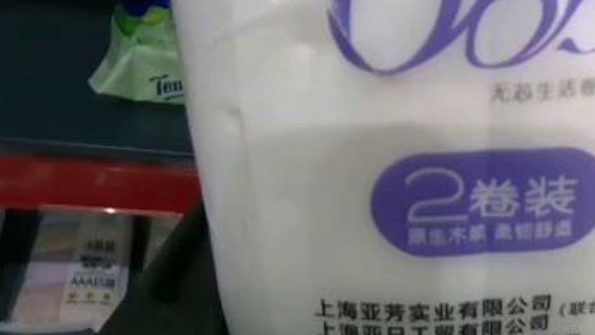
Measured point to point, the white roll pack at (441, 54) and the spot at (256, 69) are 2 cm apart.
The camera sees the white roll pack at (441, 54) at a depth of 6 cm.
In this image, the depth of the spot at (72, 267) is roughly 73 cm.
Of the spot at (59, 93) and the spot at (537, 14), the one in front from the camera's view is the spot at (537, 14).
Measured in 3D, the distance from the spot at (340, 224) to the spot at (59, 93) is 40 cm.
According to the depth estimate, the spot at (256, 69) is 7 cm from the camera.
